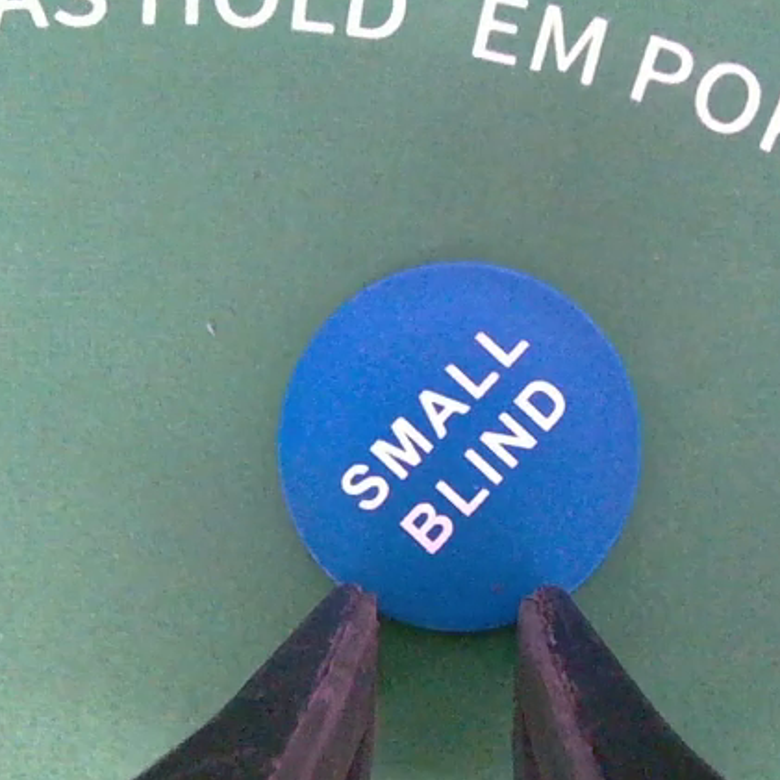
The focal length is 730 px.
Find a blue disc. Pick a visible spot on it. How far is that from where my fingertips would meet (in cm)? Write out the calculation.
Where the fingertips would meet: at (453, 624), depth ≈ 9.5 cm
Blue disc: at (464, 423), depth ≈ 9.5 cm
Ahead = object depth - fingertip depth = 9.5 - 9.5 = 0.0 cm
Right of the fingertips ≈ 0.1 cm
Down from the fingertips ≈ -2.7 cm
Straight-line distance = √(ahead² + right² + down²) = √(0.0² + 0.1² + (-2.7)²) = 2.7 cm
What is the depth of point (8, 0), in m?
0.102
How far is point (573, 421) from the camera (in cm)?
9.6
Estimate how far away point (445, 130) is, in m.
0.102
